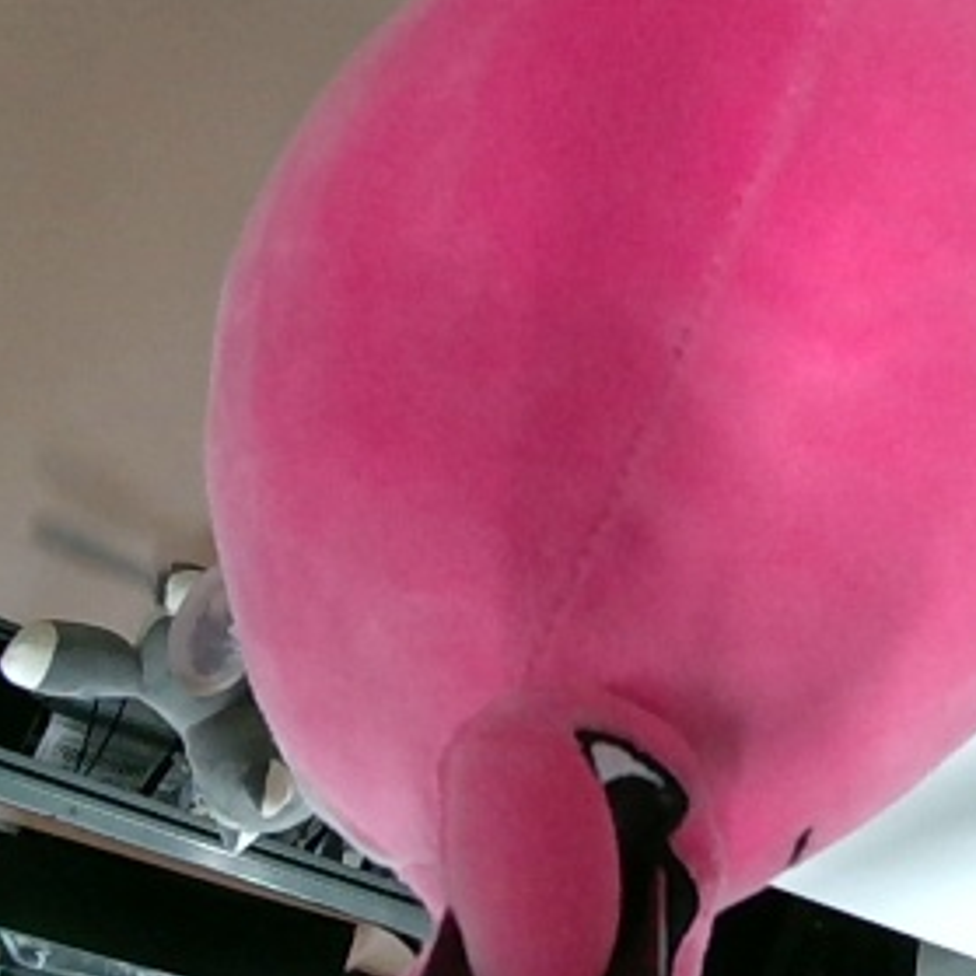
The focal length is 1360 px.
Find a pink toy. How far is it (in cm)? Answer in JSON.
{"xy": [697, 299], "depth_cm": 17.1}
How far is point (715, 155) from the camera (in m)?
0.177
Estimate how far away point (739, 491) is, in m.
0.166
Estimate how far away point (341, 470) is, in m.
0.174
